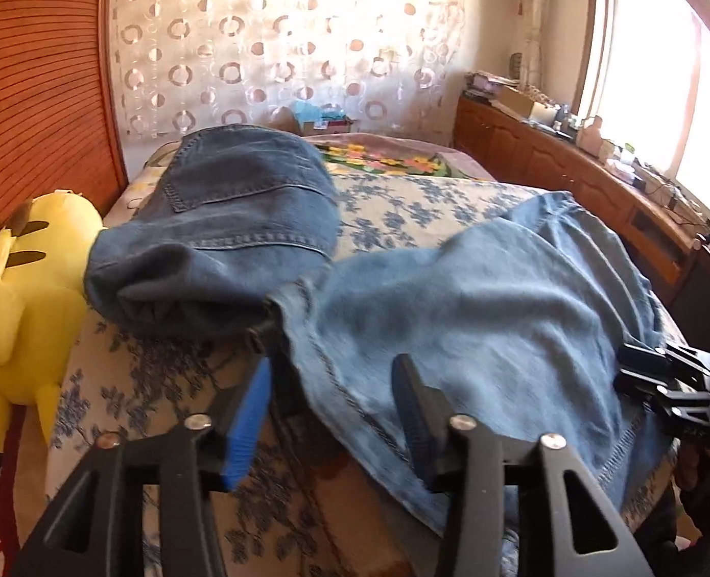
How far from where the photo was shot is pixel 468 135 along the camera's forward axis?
1.912 meters

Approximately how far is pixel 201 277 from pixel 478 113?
86.54 inches

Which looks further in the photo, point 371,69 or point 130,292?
point 371,69

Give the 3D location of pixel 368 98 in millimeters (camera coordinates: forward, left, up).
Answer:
(1791, -105, 1230)

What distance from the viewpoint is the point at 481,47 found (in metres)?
1.624

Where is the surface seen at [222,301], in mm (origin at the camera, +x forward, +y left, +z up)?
(153, 68, -7)

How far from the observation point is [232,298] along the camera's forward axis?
0.501ft

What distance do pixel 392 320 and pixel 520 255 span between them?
6.17 inches

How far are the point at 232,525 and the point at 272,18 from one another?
207.8 cm

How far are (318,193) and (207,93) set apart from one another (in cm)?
186.2

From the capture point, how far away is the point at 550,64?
1.396 metres

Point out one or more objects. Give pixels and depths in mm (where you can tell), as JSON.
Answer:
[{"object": "cluttered wooden cabinet", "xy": [569, 168], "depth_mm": 1247}, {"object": "wooden slatted wardrobe", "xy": [32, 96]}, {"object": "yellow plush toy", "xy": [27, 295]}]

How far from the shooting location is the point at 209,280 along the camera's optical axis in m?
0.146

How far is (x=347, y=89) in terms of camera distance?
1732 millimetres

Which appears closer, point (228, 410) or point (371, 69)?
point (228, 410)

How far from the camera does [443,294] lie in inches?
7.36

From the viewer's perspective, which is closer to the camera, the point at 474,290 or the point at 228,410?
the point at 228,410

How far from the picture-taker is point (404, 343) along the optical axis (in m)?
0.167
